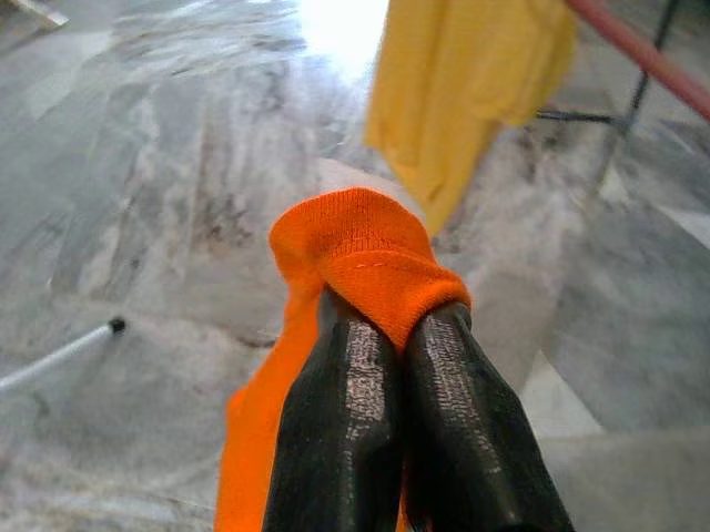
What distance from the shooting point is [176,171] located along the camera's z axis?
3.556 ft

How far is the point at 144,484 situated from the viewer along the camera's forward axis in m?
0.720

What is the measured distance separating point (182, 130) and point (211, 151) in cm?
12.2

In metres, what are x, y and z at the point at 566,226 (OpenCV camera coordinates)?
(0.444, -0.081, 0.963)

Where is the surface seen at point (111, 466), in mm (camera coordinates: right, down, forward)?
(-414, 336, 736)

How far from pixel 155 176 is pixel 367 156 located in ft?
1.689

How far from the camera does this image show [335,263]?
0.272ft

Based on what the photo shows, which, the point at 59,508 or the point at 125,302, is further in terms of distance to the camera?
the point at 125,302

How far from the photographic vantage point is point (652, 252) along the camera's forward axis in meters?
0.917

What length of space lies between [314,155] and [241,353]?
20.46 inches

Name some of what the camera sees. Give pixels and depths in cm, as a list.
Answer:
- thin white rod (61, 353): 77.1 cm

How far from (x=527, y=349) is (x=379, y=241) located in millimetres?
825

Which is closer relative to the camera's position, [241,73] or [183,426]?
[183,426]

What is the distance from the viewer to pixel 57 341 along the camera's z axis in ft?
2.813

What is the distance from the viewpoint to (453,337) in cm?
6.8

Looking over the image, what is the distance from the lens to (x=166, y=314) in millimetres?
881

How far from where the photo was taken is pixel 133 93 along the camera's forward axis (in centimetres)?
125.0
